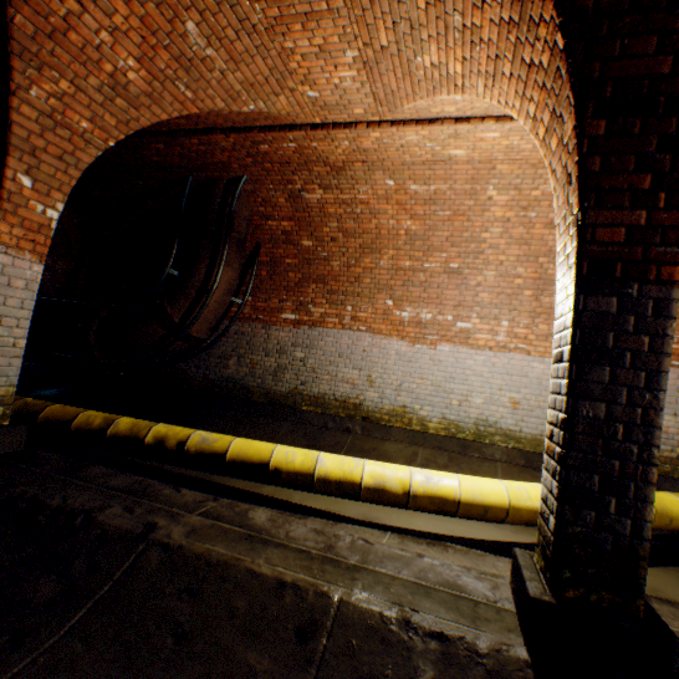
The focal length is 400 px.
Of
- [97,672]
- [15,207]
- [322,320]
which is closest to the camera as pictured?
[97,672]

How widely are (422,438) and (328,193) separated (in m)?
4.58

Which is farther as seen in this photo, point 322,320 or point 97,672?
point 322,320

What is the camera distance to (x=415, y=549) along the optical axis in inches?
143

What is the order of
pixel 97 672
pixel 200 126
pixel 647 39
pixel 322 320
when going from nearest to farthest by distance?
pixel 97 672, pixel 647 39, pixel 200 126, pixel 322 320

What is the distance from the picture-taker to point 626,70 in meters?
2.02

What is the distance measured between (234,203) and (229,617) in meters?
6.36

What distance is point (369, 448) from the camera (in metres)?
6.94

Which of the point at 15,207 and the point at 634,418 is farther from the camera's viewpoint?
the point at 15,207

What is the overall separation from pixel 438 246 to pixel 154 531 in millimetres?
5941

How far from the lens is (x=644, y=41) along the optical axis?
197 cm

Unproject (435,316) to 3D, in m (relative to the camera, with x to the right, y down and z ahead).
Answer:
(1.75, -0.42, 7.21)

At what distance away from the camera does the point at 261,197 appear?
7.31 metres

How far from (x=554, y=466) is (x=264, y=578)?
175 centimetres

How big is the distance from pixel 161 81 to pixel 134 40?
1.45 feet

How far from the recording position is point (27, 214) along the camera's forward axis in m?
3.70

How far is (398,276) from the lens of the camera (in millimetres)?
7340

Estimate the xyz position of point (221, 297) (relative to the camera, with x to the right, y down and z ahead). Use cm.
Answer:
(-218, -78, 740)

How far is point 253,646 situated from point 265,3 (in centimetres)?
483

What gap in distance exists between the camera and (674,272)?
2009 mm

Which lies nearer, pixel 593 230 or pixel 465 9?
pixel 593 230

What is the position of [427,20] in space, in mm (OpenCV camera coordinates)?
(713, -2588, 3201)

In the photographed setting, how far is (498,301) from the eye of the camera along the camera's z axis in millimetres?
6883
